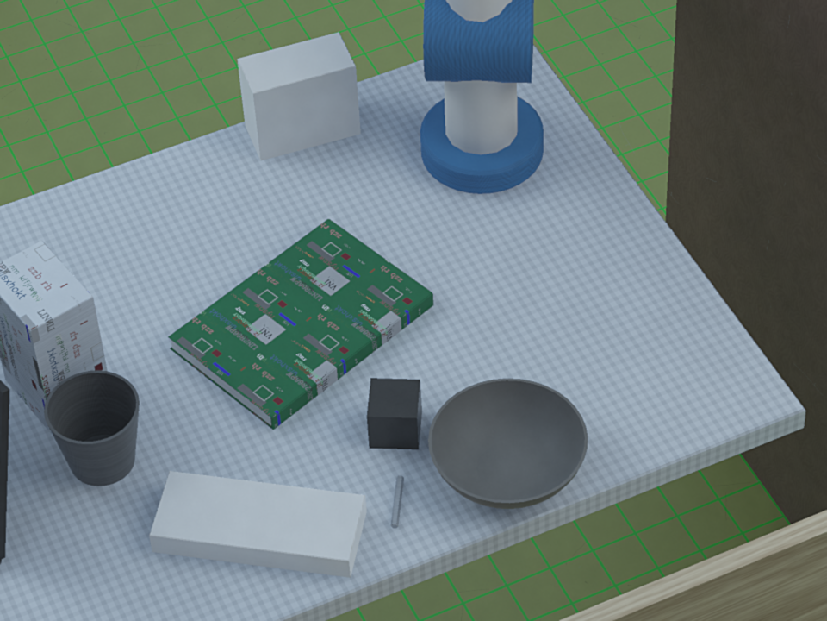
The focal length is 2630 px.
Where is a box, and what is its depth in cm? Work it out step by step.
Pixel: (258, 523)
Endpoints: (156, 510), (360, 536)
Apparent size = sqrt((360 - 156)^2 + (536 - 510)^2) = 206 px
True size ≈ 19.3 cm
Depth = focal length * true size / apparent size = 2630 * 19.3 / 206 = 246.4 cm
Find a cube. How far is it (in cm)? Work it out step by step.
Pixel: (394, 413)
Endpoints: (394, 379), (394, 448)
Apparent size = 448 - 379 = 69 px
True size ≈ 6.7 cm
Depth = focal length * true size / apparent size = 2630 * 6.7 / 69 = 255.4 cm
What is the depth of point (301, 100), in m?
2.74
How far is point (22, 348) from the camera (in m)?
2.48
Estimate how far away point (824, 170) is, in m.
2.80
